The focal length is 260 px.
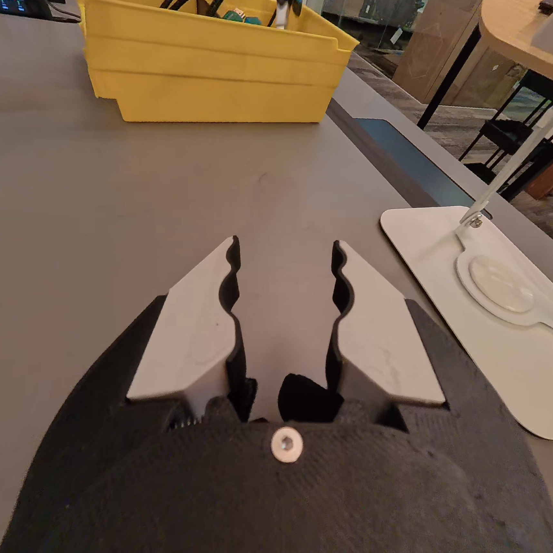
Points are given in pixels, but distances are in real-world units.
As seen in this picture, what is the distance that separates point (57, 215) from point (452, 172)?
1.598 ft

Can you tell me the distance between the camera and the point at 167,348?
0.075m

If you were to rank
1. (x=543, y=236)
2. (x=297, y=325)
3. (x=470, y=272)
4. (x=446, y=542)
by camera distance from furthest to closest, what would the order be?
1. (x=543, y=236)
2. (x=470, y=272)
3. (x=297, y=325)
4. (x=446, y=542)

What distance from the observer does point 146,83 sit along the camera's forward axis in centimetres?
26.3

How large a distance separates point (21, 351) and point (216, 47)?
11.90 inches

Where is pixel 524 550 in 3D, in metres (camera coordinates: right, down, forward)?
(0.038, 0.041, 0.040)

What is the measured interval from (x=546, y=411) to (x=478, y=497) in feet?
0.722

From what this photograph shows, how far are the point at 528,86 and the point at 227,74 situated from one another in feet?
6.002

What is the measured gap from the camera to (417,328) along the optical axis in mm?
79

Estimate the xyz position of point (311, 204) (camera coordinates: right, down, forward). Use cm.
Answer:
(3.8, -7.7, 27.1)

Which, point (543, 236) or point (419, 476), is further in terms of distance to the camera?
point (543, 236)

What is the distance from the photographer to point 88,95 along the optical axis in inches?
12.12

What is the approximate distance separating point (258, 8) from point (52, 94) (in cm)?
32.6

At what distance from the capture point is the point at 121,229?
0.209 m

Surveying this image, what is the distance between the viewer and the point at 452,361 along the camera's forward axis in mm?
69

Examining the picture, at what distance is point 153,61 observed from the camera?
9.78 inches

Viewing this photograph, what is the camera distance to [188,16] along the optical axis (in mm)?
227

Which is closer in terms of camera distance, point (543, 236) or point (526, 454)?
point (526, 454)

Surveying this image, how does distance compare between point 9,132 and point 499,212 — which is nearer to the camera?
point 9,132

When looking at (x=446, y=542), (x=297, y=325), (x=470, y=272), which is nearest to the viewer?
(x=446, y=542)

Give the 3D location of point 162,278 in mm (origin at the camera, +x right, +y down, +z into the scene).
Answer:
(-82, 1, 192)

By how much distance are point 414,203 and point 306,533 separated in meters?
0.343

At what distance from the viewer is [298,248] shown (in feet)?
0.766
